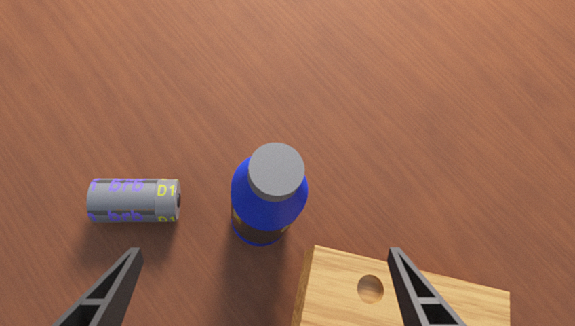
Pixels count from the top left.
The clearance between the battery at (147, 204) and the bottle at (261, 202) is 4.0 centimetres.
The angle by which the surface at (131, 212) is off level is 49°.
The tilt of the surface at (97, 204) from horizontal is 24°.
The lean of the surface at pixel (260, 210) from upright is 25°.
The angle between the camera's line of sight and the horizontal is 68°.
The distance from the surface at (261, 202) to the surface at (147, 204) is 10.7 centimetres.
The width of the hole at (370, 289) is 2.0 centimetres.
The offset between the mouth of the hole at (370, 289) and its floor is 0.7 centimetres.
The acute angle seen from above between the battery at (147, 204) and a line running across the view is 2°.
